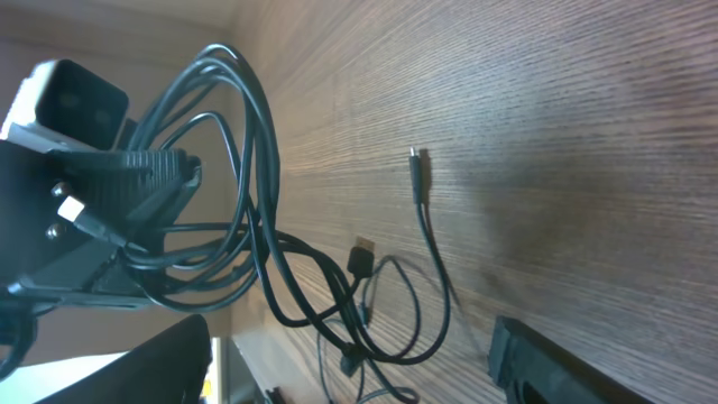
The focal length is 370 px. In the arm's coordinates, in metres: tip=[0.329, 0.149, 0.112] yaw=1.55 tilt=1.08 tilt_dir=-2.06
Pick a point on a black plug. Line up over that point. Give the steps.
Black plug: pixel (360, 265)
Where the gripper would land: (601, 279)
Offset right in the image ≈ -0.200 m
Offset up in the image ≈ -0.027 m, after correcting for the viewing angle (in raw pixels, the point is above the landing spot)
Image right, in the arm's axes = (cos(yaw), sin(yaw)) = (cos(1.55), sin(1.55)) = (0.021, 1.000)
Image up, in the arm's axes = (-sin(yaw), cos(yaw)) = (-1.000, 0.021)
Move = offset right × image right + offset up × image up = -0.200 × (0.021, 1.000) + (-0.027) × (-1.000, 0.021) = (0.023, -0.201) m
New position = tip + move = (0.329, 0.149) + (0.023, -0.201) = (0.352, -0.052) m
Distance to move = √(0.023² + (-0.201)²) = 0.202 m
Already lined up (within 0.02 m)? 0.202 ≥ 0.02, so no
